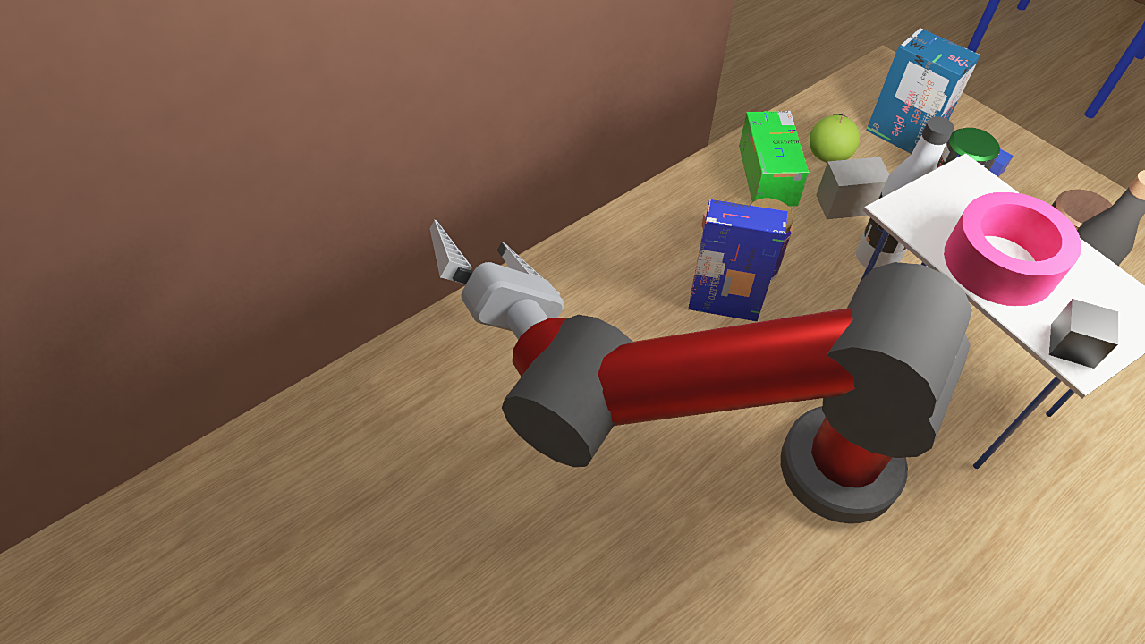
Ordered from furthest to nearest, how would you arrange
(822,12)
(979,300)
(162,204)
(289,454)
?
(822,12), (162,204), (289,454), (979,300)

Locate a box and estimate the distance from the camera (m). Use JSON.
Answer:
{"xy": [773, 156], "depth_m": 1.119}

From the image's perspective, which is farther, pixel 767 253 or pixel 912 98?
pixel 912 98

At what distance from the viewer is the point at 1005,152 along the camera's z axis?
118.0 cm

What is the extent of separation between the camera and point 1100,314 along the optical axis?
0.72 metres

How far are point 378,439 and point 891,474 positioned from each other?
583 millimetres

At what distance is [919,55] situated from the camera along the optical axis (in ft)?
3.67

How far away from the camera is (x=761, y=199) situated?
3.323ft

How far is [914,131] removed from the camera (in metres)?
1.19

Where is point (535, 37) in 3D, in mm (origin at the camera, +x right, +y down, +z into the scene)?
(-63, -485, 1345)

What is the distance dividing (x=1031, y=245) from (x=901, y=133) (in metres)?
0.45

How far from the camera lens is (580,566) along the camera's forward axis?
33.16 inches

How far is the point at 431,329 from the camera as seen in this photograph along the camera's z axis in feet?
3.36

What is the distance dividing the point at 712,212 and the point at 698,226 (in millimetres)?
218

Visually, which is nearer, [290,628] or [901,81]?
[290,628]

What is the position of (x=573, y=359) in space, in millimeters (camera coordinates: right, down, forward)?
(1, 35, 743)

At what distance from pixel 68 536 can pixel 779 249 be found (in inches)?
33.60

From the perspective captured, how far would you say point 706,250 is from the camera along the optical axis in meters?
0.95
